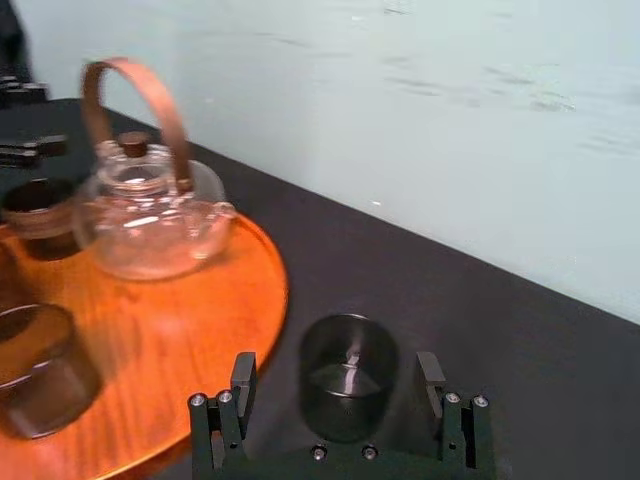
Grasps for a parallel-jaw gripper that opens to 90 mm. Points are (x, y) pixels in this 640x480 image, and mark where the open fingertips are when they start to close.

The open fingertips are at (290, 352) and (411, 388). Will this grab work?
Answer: Yes

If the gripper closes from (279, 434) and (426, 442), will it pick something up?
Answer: No

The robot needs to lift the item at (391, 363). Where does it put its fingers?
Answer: [[283, 368], [410, 389]]

